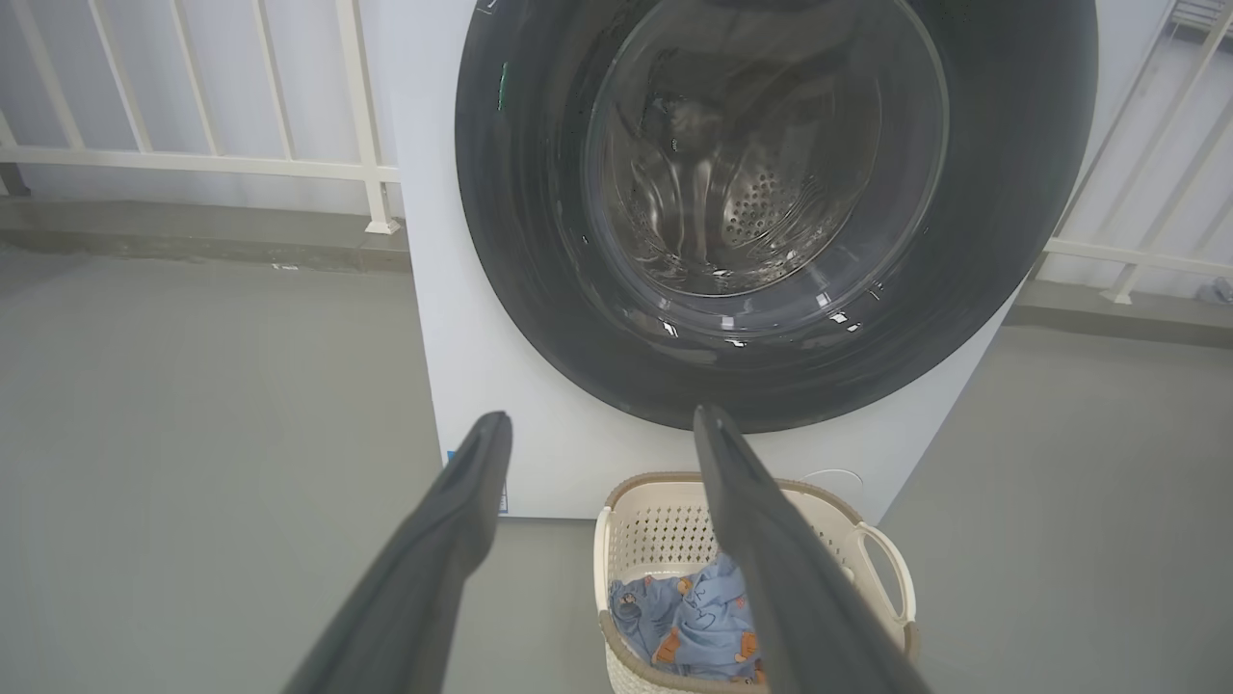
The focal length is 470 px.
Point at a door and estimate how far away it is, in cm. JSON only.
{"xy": [520, 241], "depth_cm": 39.3}
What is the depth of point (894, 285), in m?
0.44
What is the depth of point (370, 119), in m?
1.13
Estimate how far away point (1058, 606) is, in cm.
61.8
